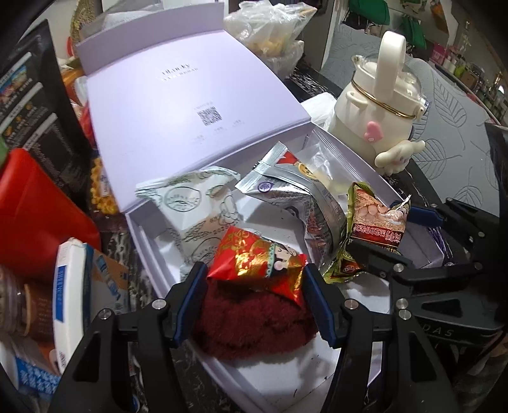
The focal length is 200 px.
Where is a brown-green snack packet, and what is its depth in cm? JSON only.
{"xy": [374, 222], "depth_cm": 13.9}
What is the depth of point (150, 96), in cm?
15.5
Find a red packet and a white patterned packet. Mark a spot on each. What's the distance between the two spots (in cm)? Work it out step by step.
Red packet: at (249, 260), depth ≈ 10.6 cm
White patterned packet: at (196, 202), depth ≈ 13.0 cm
Difference across the image ≈ 5.0 cm
Depth difference = 13.0 - 10.6 = 2.4 cm
Total distance = √(difference across the image² + depth difference²) = √(5.0² + 2.4²) = 5.5 cm
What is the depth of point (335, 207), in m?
0.16
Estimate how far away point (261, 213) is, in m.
0.20
